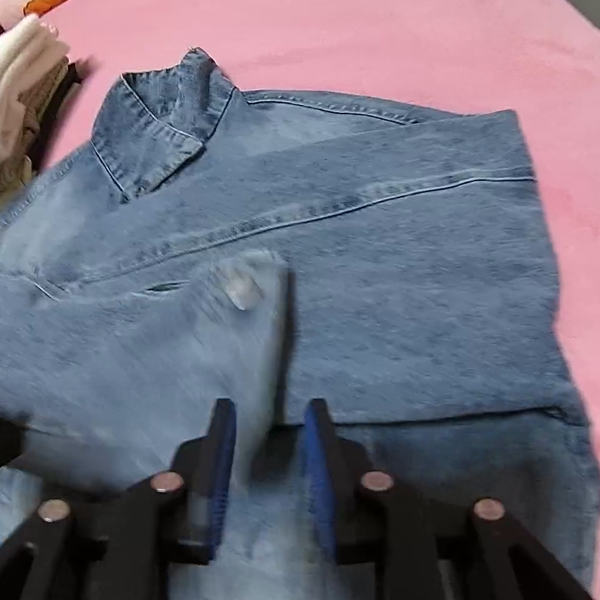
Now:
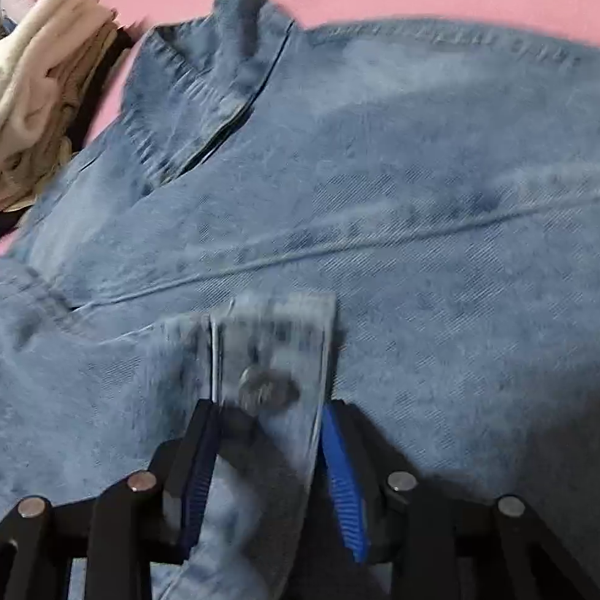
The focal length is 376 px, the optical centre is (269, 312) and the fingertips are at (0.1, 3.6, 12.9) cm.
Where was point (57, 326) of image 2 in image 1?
[54, 298]
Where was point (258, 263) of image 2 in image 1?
[221, 241]
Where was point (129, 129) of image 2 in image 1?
[101, 155]
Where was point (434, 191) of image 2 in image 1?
[324, 196]
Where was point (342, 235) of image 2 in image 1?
[272, 222]
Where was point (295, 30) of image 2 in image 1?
[236, 94]
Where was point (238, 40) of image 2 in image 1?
[197, 97]
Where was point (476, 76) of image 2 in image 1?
[352, 132]
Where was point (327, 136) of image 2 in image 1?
[262, 168]
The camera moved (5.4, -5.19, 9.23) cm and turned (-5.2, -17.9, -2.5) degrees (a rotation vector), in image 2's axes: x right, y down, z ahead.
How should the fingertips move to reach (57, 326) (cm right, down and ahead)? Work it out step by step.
In image 1: (54, 298)
Lens distortion: large, but it mostly cancels out here
Corrected for the turn = (54, 298) rotated by (5.2, 17.9, 2.5) degrees = (190, 261)
Parallax in x = 190 - 57 = 133 px
Pixels from centre = 190 - 269 = -79 px
Depth = (focal length * move right - pixels from centre * move ahead) / parallax = (376 * 5.4 - (-79) * 9.23) / 133 = (2030.4 - (-729.17)) / 133 = 2759.57 / 133 = 20.7 cm
Right of the camera ≈ -13.1 cm
Down from the camera ≈ 0.9 cm
Offset = (right, down, depth) - fingertips = (-13.1, 0.9, 20.7) - (0.1, 3.6, 12.9) = (-13.2, -2.7, 7.8) cm
Between the fingers? no
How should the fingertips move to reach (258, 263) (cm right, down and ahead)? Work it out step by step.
In image 1: (221, 241)
Lens distortion: small
Corrected for the turn = (221, 241) rotated by (5.2, 17.9, 2.5) degrees = (344, 204)
Parallax in x = 344 - 258 = 86 px
Pixels from centre = 344 - 269 = 75 px
Depth = (focal length * move right - pixels from centre * move ahead) / parallax = (376 * 5.4 - 75 * 9.23) / 86 = (2030.4 - 692.25) / 86 = 1338.15 / 86 = 15.6 cm
Right of the camera = (x - centre x) * depth / focal length = (258 - 269) * 15.6 / 376 = -0.5 cm
Down from the camera = (y - centre y) * depth / focal length = (263 - 312) * 15.6 / 376 = -2.0 cm
Offset = (right, down, depth) - fingertips = (-0.5, -2.0, 15.6) - (0.1, 3.6, 12.9) = (-0.6, -5.6, 2.7) cm
Between the fingers? no
